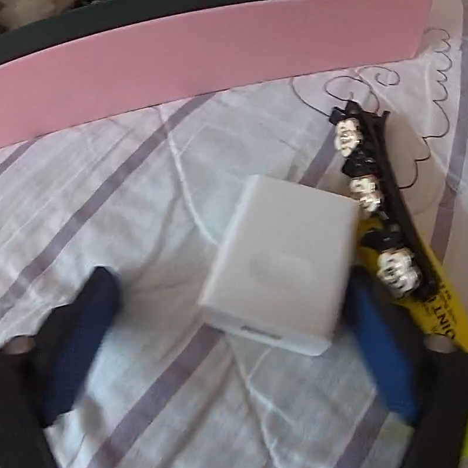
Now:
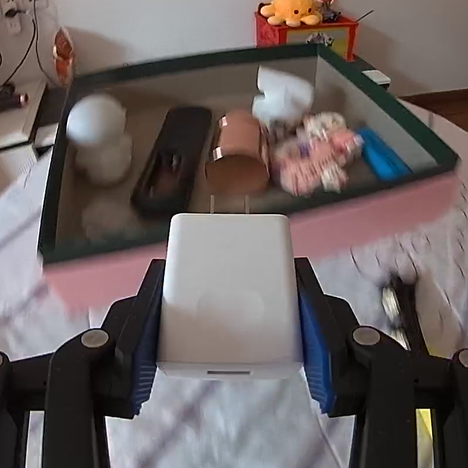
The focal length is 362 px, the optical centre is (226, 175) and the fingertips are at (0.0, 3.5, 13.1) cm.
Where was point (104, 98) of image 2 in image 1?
out of view
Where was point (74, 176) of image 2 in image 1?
out of view
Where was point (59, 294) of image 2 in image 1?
out of view
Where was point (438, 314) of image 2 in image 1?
[412, 155]
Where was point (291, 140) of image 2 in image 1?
out of view
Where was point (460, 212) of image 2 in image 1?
[440, 55]
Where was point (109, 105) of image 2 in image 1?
out of view
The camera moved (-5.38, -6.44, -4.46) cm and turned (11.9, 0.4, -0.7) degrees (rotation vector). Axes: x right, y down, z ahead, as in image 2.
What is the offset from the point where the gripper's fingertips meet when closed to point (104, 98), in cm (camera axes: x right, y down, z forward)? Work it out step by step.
Match in image 1: out of view, so can't triangulate
Depth ≈ 27.1 cm
Right of the camera ≈ -9.6 cm
Down from the camera ≈ -6.1 cm
Offset = (right, down, depth) - fingertips = (-9.6, -6.1, 27.1) - (0.0, 3.5, 13.1) = (-9.6, -9.6, 14.0) cm
If I closed now, would that point be between the fingertips? no
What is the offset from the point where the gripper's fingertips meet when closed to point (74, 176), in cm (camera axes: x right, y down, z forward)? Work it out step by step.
Match in image 1: out of view, so can't triangulate
Depth ≈ 27.2 cm
Right of the camera ≈ -12.2 cm
Down from the camera ≈ 0.1 cm
Offset = (right, down, depth) - fingertips = (-12.2, 0.1, 27.2) - (0.0, 3.5, 13.1) = (-12.2, -3.4, 14.1) cm
If I closed now, would that point be between the fingertips? no
